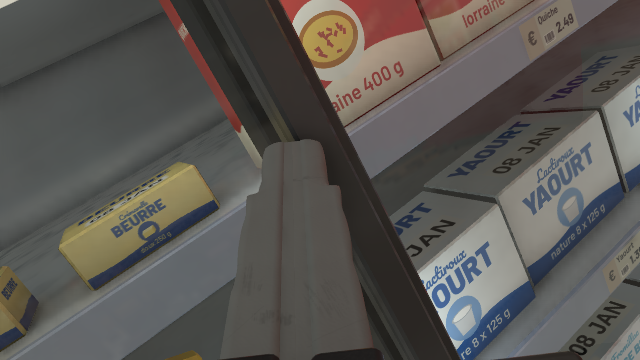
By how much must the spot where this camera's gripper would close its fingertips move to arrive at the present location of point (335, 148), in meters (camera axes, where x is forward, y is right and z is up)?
(0.005, 0.016, 0.005)

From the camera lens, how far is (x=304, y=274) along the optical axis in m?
0.097

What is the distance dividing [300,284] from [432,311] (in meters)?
0.186

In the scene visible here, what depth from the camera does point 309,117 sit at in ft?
0.550

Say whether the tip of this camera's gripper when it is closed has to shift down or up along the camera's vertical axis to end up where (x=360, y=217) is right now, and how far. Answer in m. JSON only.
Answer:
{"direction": "down", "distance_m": 0.022}

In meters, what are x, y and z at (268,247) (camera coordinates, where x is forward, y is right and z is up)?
(0.105, -0.012, -0.016)

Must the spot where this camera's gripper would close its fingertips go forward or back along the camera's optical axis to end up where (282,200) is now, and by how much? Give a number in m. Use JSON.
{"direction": "back", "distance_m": 0.043}

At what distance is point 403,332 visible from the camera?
0.197 m

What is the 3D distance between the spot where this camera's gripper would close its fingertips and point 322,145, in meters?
0.013

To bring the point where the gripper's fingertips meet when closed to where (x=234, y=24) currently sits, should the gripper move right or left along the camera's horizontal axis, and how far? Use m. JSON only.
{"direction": "left", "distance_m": 0.020}

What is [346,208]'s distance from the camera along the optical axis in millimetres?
178

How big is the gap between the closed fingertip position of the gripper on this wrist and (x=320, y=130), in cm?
1.5

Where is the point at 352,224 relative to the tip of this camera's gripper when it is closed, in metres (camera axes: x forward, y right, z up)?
(0.012, 0.023, -0.025)

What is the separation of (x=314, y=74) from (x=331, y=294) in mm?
145

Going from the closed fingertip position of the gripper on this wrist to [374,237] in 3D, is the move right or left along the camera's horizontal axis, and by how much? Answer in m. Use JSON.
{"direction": "right", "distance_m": 0.032}

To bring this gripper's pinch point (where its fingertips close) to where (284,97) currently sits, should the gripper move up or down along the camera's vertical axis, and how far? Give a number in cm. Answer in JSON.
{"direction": "up", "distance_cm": 2.3}

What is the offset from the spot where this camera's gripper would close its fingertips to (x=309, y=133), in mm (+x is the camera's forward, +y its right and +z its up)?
(0, 5, 11)

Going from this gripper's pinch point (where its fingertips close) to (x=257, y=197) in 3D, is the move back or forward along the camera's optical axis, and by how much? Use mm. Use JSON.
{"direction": "back", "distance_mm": 40}

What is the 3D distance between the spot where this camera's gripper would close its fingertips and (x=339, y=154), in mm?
18

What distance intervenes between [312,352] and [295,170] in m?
0.072
